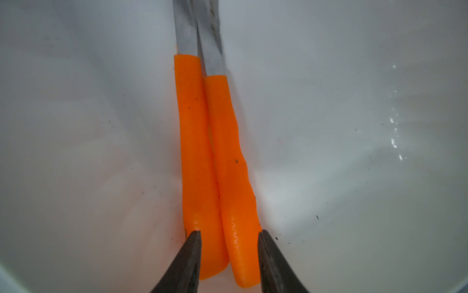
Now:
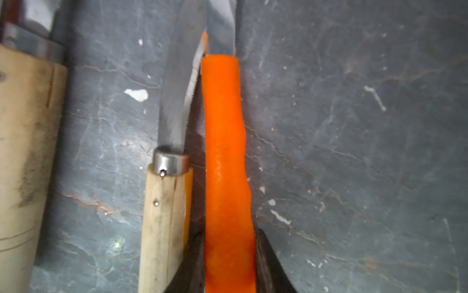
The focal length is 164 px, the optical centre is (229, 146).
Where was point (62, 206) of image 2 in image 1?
out of view
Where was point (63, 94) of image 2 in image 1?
out of view
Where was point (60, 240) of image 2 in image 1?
out of view
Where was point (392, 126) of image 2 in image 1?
out of view
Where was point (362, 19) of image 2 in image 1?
out of view
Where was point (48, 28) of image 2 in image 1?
out of view
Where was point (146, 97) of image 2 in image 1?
out of view
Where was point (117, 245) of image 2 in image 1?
out of view
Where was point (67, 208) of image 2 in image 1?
out of view
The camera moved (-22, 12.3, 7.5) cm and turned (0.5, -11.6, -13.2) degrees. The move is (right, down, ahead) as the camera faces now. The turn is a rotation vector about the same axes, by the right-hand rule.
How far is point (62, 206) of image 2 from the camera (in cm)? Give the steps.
Same point in image 1: out of view, so can't triangulate
Estimated depth ≈ 9.6 cm
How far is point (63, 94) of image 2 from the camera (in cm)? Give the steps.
Same point in image 1: out of view, so can't triangulate
Estimated depth ≈ 7.9 cm
